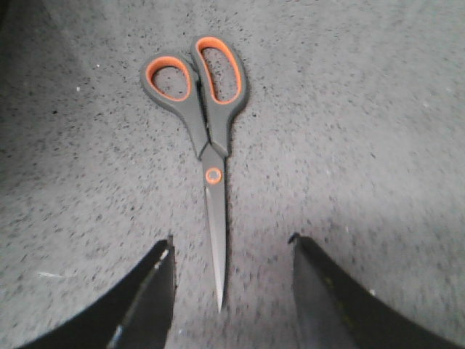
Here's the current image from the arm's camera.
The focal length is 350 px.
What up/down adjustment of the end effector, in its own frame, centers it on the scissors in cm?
0.5 cm up
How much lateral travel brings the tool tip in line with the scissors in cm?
1.8 cm left
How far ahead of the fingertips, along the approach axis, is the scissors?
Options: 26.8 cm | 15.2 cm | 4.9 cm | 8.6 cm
15.2 cm
